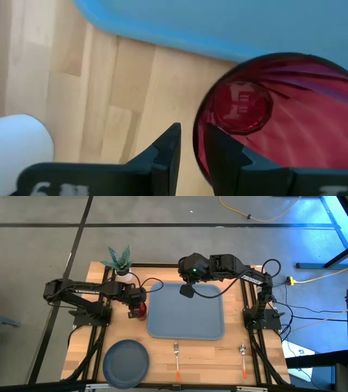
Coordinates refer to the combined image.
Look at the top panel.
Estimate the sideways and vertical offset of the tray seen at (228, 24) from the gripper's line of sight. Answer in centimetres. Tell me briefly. Shift it 4.7 centimetres right and 6.7 centimetres up.
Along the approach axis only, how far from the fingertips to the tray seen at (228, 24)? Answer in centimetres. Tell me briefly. 10.9 centimetres from the fingertips.
